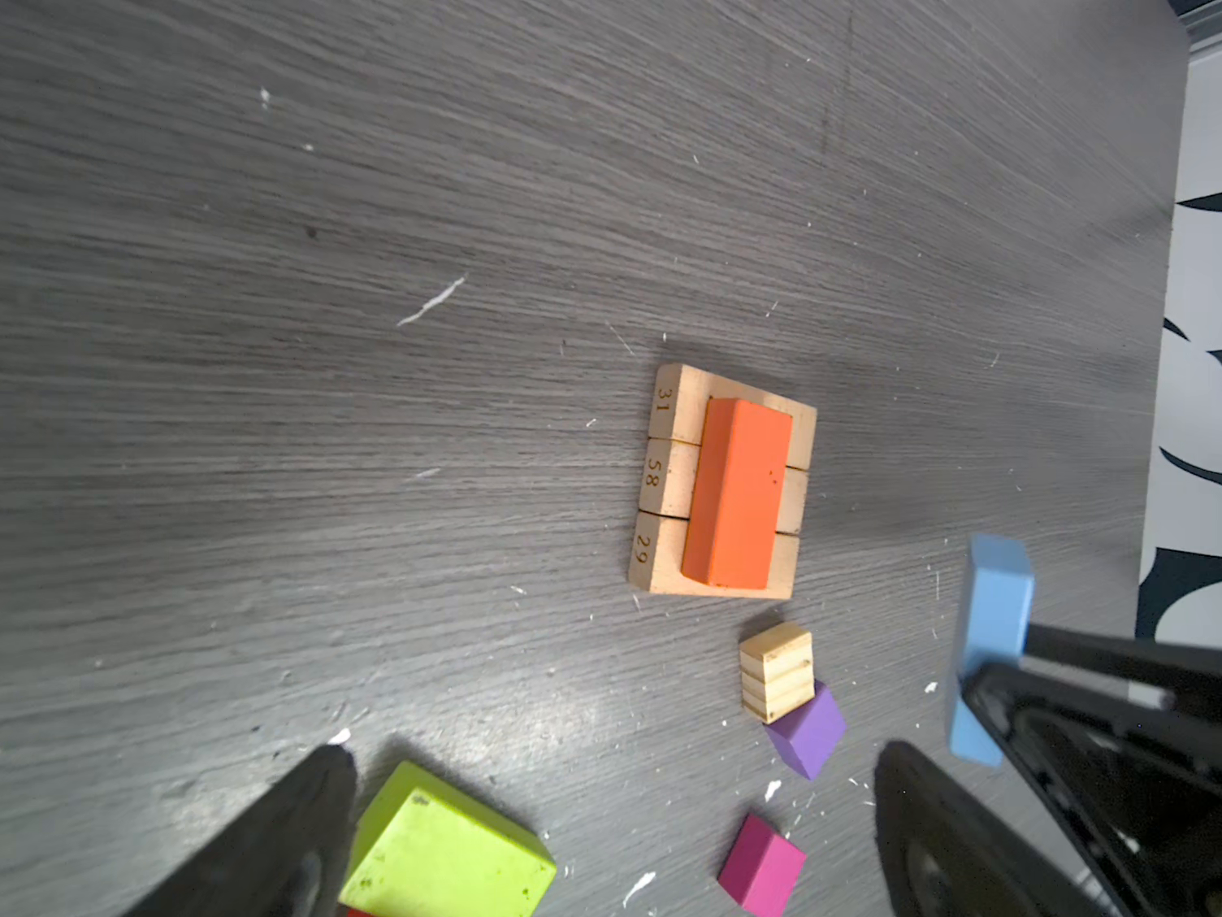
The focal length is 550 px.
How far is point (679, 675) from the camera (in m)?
0.215
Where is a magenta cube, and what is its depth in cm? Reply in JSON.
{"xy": [761, 867], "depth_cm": 22.8}
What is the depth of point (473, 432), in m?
0.164
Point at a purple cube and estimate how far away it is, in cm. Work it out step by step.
Position in the image: (808, 730)
Edges: (783, 759), (839, 710)
Size in pixels = √((839 − 783)² + (759 − 710)²) = 74 px
Actual size ≈ 3.3 cm
Depth = focal length × actual size / size in pixels = 550 × 3.3 / 74 = 24.5 cm
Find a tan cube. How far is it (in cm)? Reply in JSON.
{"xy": [777, 671], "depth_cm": 22.6}
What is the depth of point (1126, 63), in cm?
43.4
